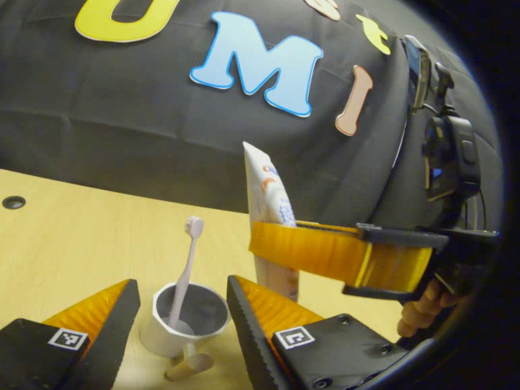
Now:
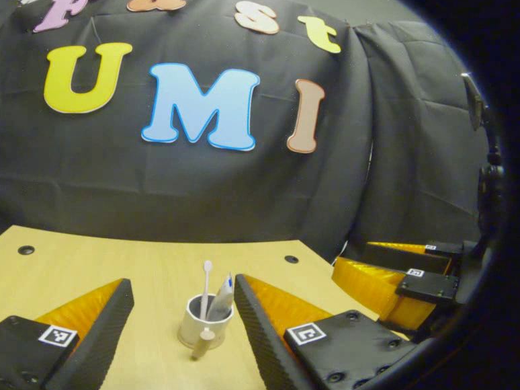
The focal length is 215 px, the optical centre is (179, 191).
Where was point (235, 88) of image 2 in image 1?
[299, 54]
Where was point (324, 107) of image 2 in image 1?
[369, 98]
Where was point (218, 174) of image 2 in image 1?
[263, 136]
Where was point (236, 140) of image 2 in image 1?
[293, 103]
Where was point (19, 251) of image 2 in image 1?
[5, 203]
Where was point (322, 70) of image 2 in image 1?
[374, 65]
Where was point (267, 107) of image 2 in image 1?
[326, 81]
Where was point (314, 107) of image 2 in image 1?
[362, 94]
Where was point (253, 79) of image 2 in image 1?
[317, 51]
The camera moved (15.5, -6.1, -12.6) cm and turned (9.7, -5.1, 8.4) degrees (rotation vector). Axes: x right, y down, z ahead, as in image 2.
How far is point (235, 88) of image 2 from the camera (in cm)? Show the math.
Same point in image 1: (299, 54)
Lens distortion: too large to triangulate
Estimated depth ≈ 64.5 cm
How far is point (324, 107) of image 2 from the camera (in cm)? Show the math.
Same point in image 1: (369, 98)
Lens distortion: too large to triangulate
Estimated depth ≈ 65.6 cm
